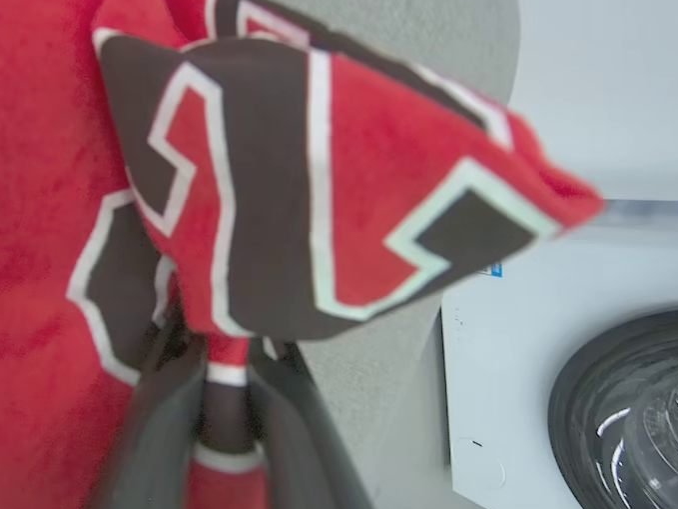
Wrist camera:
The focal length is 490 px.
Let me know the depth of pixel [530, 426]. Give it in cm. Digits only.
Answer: 94.9
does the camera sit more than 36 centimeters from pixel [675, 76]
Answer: yes
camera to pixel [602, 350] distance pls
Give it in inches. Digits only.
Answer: 33.7
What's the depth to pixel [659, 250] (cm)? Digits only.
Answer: 80.4
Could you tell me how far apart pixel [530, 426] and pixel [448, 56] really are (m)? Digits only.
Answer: 0.824
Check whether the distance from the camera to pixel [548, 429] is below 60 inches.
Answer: yes
